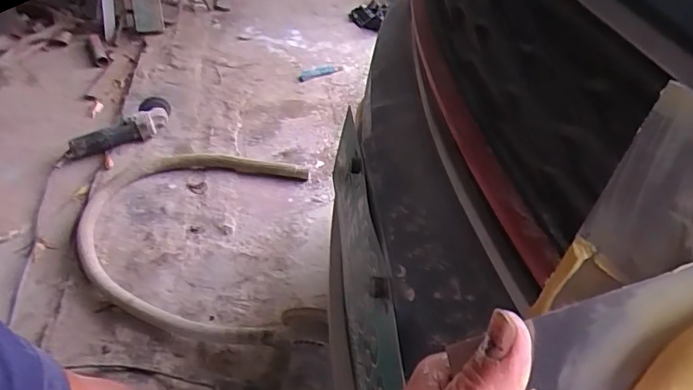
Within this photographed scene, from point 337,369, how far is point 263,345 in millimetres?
196

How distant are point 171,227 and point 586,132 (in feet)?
3.716

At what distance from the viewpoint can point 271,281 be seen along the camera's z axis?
1.154m

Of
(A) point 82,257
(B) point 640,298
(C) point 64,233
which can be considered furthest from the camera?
(C) point 64,233

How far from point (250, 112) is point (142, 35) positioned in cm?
82.5

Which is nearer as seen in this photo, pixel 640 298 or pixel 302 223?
pixel 640 298

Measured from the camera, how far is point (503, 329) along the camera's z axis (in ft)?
0.631

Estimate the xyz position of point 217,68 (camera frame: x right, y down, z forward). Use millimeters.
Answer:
(-514, -504, 2014)

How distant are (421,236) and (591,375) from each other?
0.959 feet

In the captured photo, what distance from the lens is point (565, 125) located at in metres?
0.353

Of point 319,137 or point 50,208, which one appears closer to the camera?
point 50,208

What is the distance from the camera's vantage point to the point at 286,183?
4.743 ft

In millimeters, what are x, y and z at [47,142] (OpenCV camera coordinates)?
(-936, -163, 1582)

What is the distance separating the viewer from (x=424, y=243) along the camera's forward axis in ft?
1.563

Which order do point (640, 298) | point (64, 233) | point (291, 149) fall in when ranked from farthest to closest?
point (291, 149)
point (64, 233)
point (640, 298)

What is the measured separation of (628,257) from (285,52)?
216.9 centimetres

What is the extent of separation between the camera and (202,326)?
103.0cm

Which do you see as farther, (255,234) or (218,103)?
(218,103)

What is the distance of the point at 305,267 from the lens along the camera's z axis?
3.972 feet

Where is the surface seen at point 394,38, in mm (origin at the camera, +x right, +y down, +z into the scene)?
(73, -239, 772)

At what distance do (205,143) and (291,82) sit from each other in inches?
21.96

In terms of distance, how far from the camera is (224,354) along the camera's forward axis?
3.367ft

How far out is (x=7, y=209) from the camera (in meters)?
1.377
